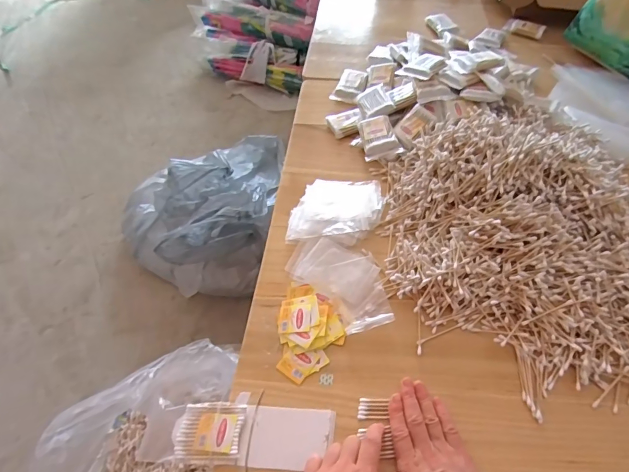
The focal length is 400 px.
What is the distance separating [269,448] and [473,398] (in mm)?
239

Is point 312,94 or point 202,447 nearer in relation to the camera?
point 202,447

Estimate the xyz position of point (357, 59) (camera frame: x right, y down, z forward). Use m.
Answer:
(0.094, -0.371, 0.828)

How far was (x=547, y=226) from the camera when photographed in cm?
49.3

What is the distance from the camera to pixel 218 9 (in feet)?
5.353

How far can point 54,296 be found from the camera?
1.234 m

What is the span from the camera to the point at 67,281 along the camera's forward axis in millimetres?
1251

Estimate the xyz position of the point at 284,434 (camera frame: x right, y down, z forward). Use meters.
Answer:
(-0.033, 0.224, 0.452)

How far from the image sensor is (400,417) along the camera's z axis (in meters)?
0.435

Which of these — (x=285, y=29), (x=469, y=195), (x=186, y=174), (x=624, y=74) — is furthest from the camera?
(x=285, y=29)

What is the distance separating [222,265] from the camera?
3.482 ft

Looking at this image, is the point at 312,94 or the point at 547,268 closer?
the point at 547,268

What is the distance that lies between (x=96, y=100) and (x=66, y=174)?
0.351m

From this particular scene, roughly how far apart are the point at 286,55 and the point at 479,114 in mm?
1098

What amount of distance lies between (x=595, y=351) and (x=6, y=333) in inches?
55.89

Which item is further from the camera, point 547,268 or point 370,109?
point 370,109

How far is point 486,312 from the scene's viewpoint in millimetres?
490

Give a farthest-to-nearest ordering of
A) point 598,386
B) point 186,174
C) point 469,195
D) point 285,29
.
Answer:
point 285,29
point 186,174
point 469,195
point 598,386

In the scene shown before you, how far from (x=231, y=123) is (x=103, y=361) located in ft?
2.899

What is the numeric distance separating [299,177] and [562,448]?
1.687 ft

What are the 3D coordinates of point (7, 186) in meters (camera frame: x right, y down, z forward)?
(-1.106, -0.179, 1.563)

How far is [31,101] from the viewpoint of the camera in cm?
175.0

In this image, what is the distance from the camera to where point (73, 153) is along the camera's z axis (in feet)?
5.165
